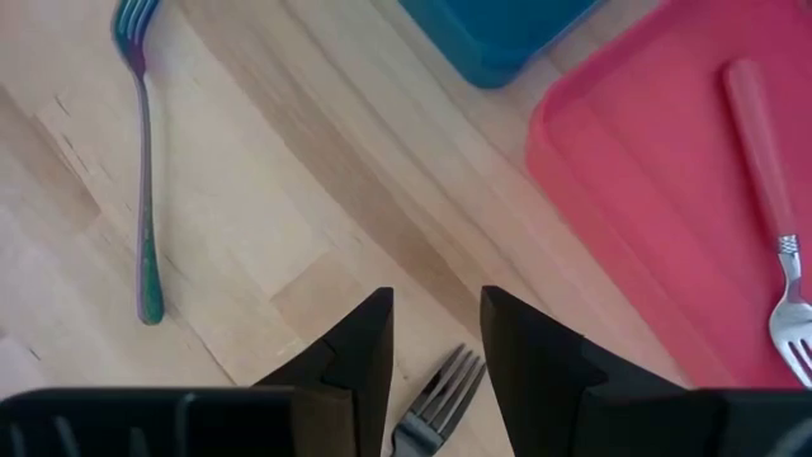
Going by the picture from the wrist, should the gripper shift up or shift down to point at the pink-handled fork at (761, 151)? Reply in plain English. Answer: Should be up.
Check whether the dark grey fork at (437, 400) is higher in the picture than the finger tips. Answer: No.
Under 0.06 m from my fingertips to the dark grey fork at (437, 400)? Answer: no
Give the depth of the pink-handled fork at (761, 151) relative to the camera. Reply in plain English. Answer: The depth is 0.213 m.
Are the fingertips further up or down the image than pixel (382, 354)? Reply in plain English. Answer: In the image, the fingertips appear further up.
